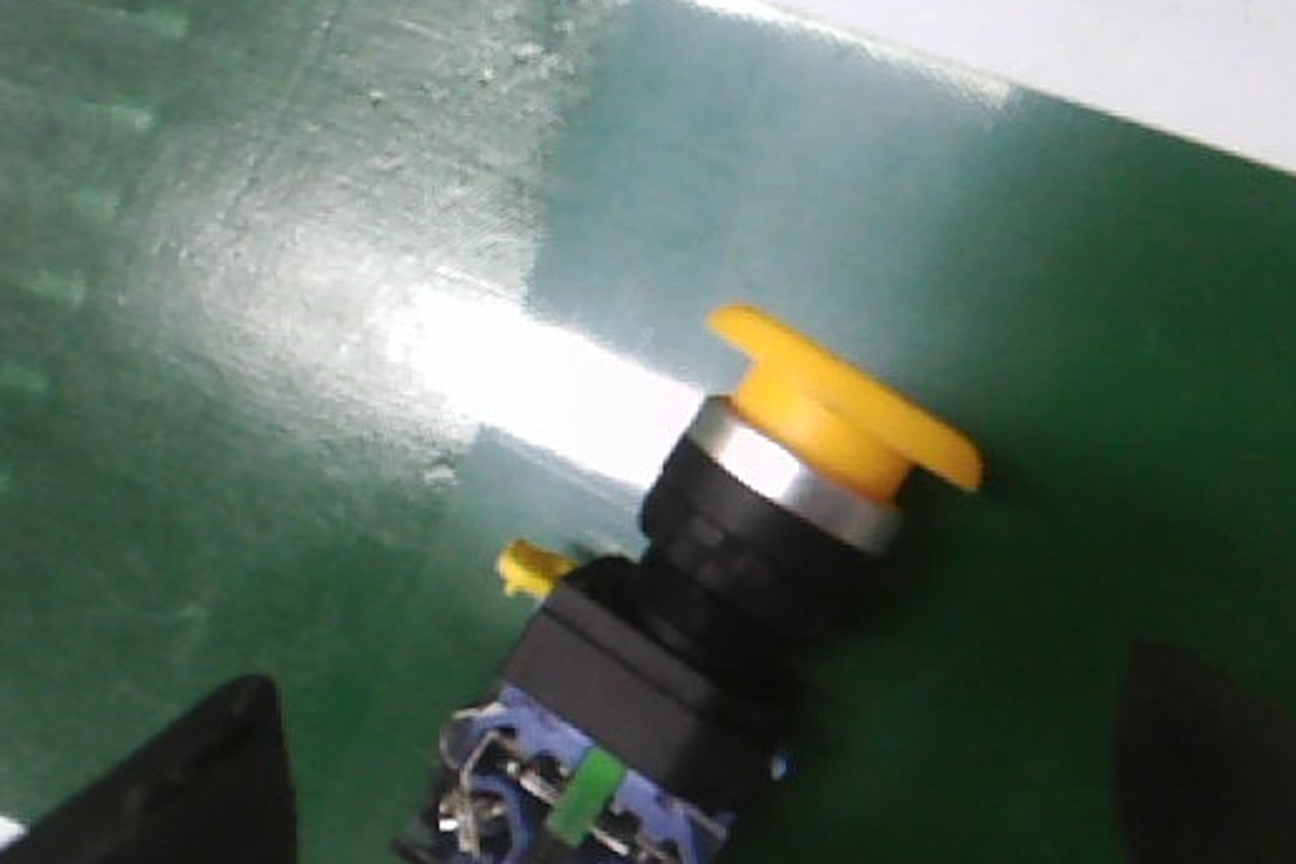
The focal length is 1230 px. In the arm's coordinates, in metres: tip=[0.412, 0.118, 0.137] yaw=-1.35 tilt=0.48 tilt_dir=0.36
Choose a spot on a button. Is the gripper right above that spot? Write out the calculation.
Button: pixel (699, 634)
Going straight down, the gripper lands at: (736, 723)
Gap right in the picture: about -0.004 m
Gap up in the picture: about 0.009 m
Picture right, in the arm's axes = (cos(yaw), sin(yaw)) = (cos(-1.35), sin(-1.35)) = (0.219, -0.976)
Picture up, in the arm's axes = (-sin(yaw), cos(yaw)) = (0.976, 0.219)
Move = gap right * picture right + gap up * picture up = -0.004 * (0.219, -0.976) + 0.009 * (0.976, 0.219) = (0.008, 0.006) m
Goal = tip + move = (0.412, 0.118) + (0.008, 0.006) = (0.420, 0.124) m
Distance to move = sqrt(0.008^2 + 0.006^2) = 0.010 m
Lined up (within 0.02 m)? 0.010 < 0.02, so yes
